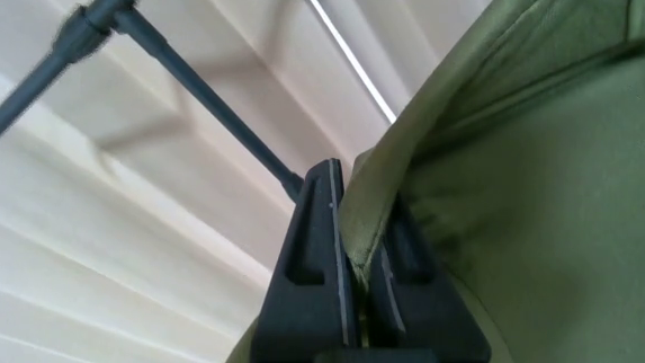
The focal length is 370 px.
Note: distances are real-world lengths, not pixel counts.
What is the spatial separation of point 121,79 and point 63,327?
0.596 metres

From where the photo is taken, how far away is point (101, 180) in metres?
0.610

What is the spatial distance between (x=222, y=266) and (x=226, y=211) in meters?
0.177

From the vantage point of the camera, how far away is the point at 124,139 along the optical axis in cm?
56.0

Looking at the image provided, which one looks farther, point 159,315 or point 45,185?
point 159,315

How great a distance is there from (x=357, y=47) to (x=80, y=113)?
0.409 m

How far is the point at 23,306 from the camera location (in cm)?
72.5

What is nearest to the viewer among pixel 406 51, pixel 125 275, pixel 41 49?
pixel 41 49

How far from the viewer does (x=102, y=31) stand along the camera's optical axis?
0.327m

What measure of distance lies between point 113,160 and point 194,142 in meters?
0.128

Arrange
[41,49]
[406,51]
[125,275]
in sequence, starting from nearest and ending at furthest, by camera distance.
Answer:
[41,49], [406,51], [125,275]

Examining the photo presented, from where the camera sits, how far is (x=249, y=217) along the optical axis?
2.371ft

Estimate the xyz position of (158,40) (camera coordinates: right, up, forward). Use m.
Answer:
(-0.154, 0.133, 0.342)

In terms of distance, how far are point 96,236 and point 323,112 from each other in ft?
1.537

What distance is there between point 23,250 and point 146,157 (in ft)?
1.045

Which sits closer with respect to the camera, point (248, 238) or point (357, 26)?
point (357, 26)

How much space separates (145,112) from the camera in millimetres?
569

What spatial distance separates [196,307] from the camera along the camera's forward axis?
32.66 inches

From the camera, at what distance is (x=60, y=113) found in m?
0.508

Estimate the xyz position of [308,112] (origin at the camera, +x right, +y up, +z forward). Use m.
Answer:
(-0.023, 0.125, 0.659)

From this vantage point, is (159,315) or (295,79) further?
(159,315)

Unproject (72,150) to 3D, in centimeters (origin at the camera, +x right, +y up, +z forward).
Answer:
(-38.8, 4.8, 56.0)

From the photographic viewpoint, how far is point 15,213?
0.584m
